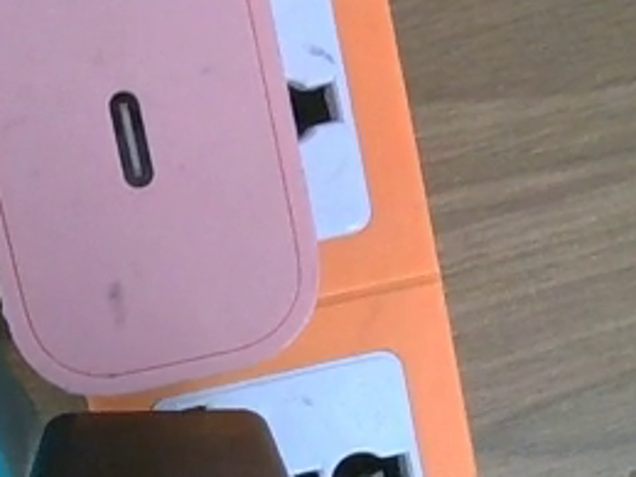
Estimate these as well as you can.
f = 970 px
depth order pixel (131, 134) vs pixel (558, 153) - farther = pixel (558, 153)
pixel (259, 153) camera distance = 8.2 cm
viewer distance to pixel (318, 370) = 12.7 cm
